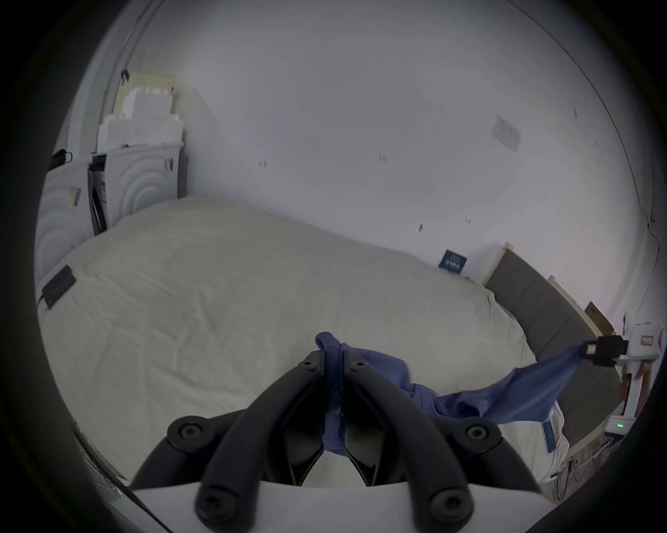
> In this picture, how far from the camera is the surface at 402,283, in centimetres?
~78 cm.
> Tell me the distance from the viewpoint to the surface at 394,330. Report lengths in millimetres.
~526 mm.
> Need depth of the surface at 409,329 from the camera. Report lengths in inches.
~21 in.
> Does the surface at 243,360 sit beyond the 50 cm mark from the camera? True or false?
False.
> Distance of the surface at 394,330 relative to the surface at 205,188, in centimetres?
~138 cm.
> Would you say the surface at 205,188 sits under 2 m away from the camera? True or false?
True.
